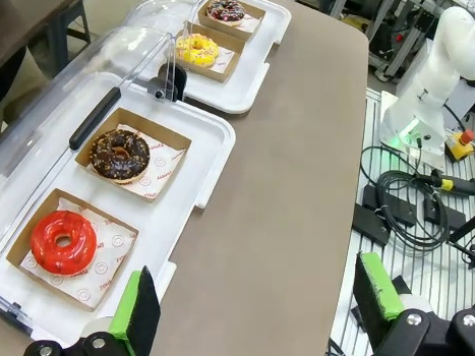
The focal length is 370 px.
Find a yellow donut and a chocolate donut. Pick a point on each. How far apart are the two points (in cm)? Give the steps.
Yellow donut: at (196, 49), depth ~ 75.1 cm
Chocolate donut: at (119, 156), depth ~ 55.5 cm
Difference in the image plane ~ 24.9 cm
Depth difference = 75.1 - 55.5 = 19.6 cm
Distance = sqrt(difference in the image plane**2 + depth difference**2) = sqrt(24.9**2 + 19.6**2) = 31.7 cm
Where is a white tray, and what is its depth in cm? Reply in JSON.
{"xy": [54, 318], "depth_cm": 40.9}
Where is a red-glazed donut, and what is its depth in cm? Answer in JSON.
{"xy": [67, 259], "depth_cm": 43.8}
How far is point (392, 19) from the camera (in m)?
2.695
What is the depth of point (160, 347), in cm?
43.5
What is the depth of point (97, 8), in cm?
228.7
